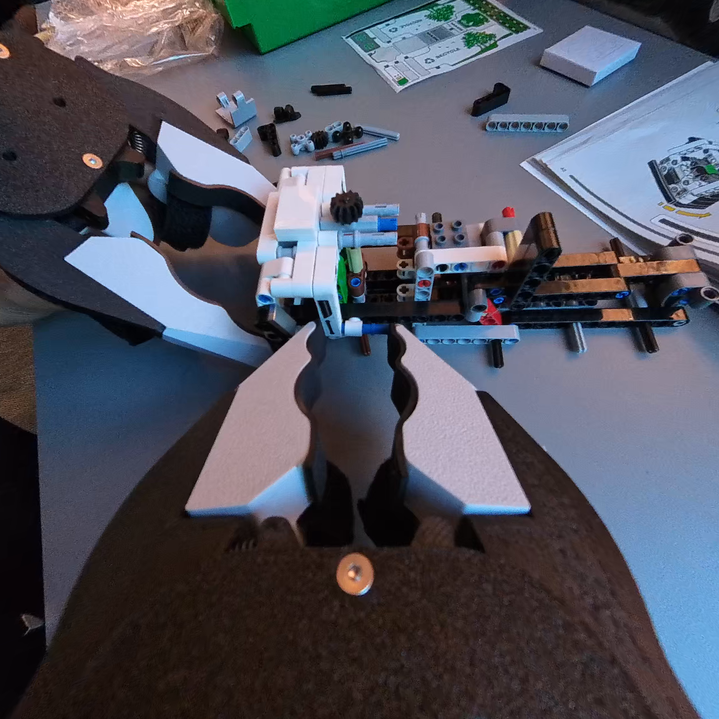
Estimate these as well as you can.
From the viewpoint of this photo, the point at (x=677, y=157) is 197 mm away.
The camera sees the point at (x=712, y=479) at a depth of 131 mm.
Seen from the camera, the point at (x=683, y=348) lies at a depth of 153 mm.
